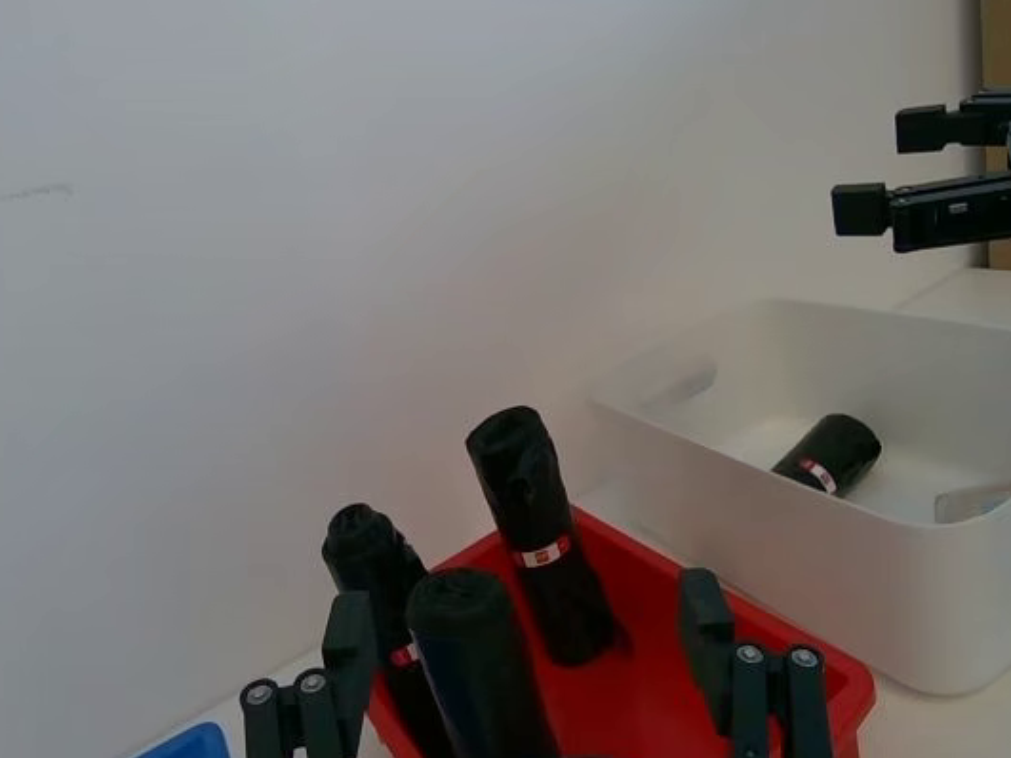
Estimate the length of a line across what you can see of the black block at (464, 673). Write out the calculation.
True size ≈ 3.8 cm
Opposite edges: (431, 684), (527, 653)
Apparent size = √((527 − 431)² + (684 − 653)²) = 101 px
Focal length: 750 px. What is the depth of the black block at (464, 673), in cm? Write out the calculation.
Depth = focal length × true size / apparent size = 750 × 3.8 / 101 = 28.2 cm
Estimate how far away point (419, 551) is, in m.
0.568
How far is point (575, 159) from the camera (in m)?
0.569
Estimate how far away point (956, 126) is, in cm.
31.2
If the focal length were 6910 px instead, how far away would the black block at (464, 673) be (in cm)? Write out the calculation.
Depth = focal length × true size / apparent size = 6910 × 3.8 / 101 = 260.0 cm
